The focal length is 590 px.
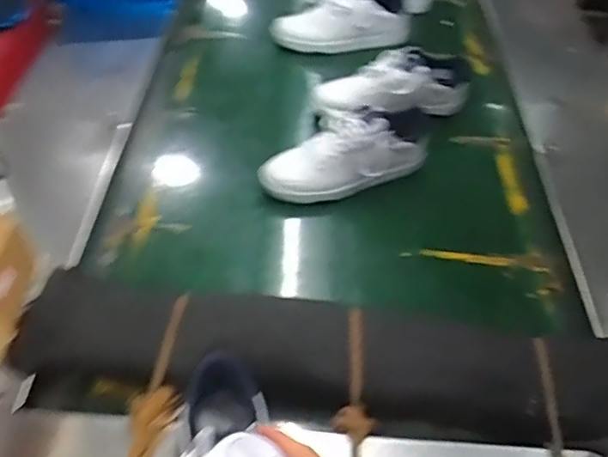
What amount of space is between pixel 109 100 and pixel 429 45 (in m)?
0.805

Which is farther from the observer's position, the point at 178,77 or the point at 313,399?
the point at 178,77

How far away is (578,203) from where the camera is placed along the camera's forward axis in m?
1.167

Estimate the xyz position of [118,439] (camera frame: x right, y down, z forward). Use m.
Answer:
(-0.226, 0.256, 0.722)

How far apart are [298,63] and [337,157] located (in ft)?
1.503

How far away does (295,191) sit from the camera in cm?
100.7

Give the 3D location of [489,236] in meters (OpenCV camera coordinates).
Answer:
(0.313, 0.014, 0.999)

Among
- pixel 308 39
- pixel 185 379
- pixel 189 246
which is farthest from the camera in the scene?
pixel 308 39

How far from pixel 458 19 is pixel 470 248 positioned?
22.70 inches

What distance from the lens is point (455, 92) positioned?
114.6 centimetres

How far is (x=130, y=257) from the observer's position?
0.951m

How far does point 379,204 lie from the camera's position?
1037mm

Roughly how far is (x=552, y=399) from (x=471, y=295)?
8.13 inches

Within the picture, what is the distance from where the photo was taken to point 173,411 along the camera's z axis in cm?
72.9

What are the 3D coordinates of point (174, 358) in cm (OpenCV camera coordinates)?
(-16.1, 16.2, 74.0)

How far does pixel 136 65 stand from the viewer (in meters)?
1.133

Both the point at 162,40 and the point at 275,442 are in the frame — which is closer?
the point at 275,442

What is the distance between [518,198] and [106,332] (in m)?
0.722

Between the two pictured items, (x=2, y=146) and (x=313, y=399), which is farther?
(x=2, y=146)

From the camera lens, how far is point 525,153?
1064 mm

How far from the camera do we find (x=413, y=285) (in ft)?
3.016

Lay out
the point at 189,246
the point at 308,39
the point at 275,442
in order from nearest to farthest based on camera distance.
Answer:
the point at 275,442
the point at 189,246
the point at 308,39

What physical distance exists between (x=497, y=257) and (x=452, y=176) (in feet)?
0.554
